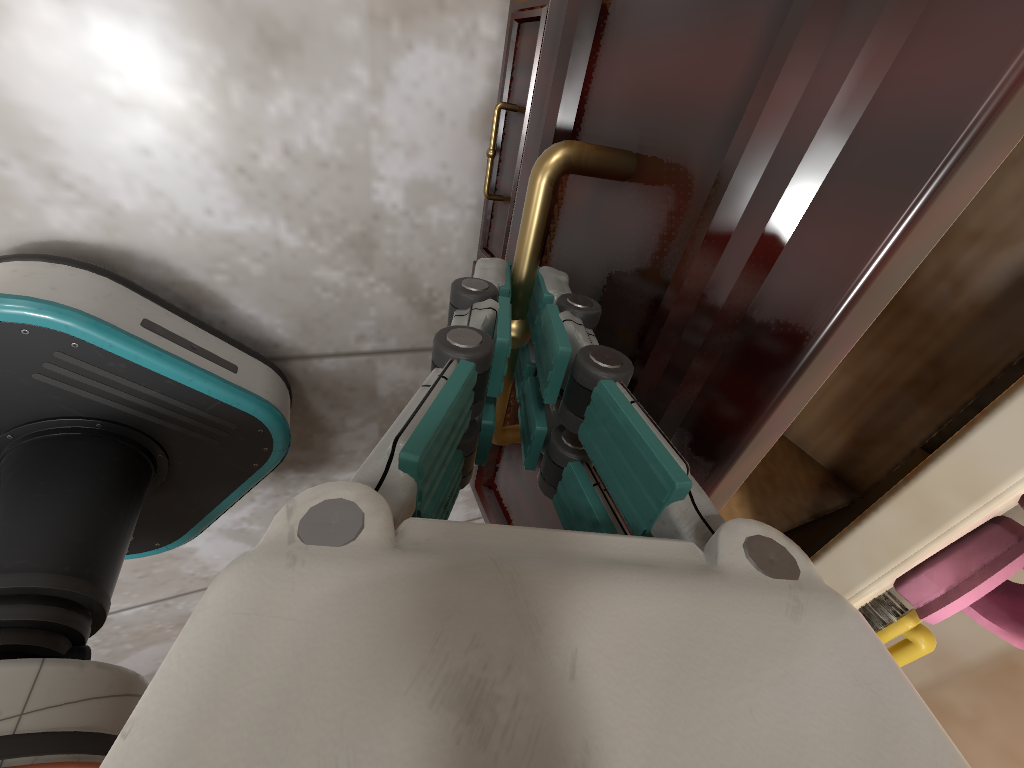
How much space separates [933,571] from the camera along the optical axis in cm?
26.8

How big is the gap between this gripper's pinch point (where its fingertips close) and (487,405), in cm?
3.6

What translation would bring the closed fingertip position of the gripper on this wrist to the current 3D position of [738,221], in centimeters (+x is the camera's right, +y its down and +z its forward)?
(5.4, -2.3, -5.5)

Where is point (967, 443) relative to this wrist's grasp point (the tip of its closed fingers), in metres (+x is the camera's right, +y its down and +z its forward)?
(0.215, 0.045, 0.037)

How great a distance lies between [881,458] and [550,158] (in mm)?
437

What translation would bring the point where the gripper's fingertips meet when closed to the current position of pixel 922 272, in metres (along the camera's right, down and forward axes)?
(0.343, -0.077, 0.179)

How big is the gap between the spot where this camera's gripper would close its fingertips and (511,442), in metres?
0.060

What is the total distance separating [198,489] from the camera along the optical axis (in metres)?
0.713

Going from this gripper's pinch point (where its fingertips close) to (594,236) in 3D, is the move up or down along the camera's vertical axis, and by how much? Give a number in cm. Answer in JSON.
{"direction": "up", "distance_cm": 4.0}

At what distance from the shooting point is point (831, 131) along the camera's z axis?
0.251 ft

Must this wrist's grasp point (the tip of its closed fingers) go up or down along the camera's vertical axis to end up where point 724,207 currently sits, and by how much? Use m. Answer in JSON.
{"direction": "up", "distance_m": 0.026}

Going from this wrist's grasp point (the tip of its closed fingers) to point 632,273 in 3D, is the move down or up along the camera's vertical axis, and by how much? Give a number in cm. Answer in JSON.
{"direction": "up", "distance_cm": 2.1}

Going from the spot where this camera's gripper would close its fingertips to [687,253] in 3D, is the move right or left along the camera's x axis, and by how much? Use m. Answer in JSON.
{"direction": "right", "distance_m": 0.046}

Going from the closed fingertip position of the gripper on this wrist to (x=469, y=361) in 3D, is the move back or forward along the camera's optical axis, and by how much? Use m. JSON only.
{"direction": "back", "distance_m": 0.059}

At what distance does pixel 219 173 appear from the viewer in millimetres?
613

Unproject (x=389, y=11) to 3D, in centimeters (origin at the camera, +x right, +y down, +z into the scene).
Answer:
(-18.1, -55.1, 57.8)

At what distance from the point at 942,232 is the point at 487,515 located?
9.83 inches

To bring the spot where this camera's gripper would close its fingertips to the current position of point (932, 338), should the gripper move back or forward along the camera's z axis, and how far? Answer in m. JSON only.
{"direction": "forward", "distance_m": 0.178}

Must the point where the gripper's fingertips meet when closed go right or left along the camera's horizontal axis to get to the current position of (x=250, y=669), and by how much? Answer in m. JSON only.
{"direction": "left", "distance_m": 0.024}
